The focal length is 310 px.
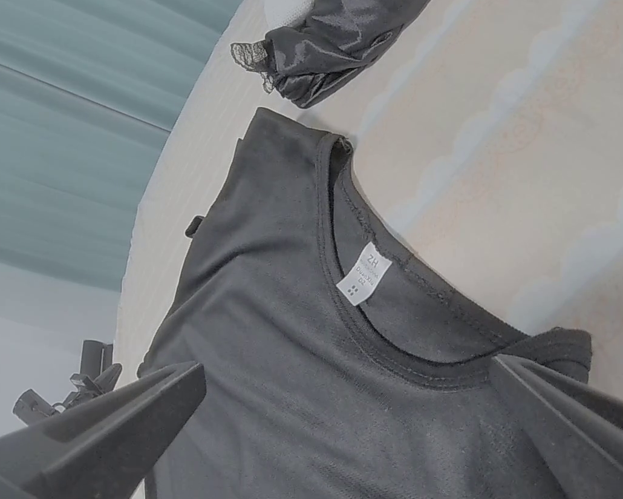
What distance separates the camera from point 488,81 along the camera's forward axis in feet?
0.416

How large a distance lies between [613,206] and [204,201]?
0.468 meters

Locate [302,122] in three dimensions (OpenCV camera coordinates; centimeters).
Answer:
(-0.9, -11.3, 26.6)

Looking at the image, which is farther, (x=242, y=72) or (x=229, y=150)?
(x=242, y=72)

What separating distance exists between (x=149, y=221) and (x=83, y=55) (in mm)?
991

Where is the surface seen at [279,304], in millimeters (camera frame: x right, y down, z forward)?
(-22, 38, 217)

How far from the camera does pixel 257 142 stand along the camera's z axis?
0.247 metres

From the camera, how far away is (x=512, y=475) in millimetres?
81

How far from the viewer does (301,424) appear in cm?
17.7

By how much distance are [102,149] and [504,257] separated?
1.978 meters

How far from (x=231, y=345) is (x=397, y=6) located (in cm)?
29.3

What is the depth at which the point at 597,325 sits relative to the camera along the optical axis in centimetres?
7.8

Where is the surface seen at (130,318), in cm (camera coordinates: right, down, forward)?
(-52.7, 21.0, 85.0)

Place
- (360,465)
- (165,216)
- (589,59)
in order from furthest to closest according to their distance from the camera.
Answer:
(165,216)
(360,465)
(589,59)

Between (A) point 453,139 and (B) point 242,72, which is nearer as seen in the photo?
(A) point 453,139

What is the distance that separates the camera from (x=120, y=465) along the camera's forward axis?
0.058 m

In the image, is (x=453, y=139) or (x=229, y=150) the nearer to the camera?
(x=453, y=139)

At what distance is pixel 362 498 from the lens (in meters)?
0.132

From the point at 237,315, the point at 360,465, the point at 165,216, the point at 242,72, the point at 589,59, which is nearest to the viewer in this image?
the point at 589,59

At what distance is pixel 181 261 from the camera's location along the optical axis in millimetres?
484

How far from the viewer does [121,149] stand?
1.568 metres

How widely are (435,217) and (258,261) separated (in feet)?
0.497

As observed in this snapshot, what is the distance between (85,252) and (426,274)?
2617 millimetres
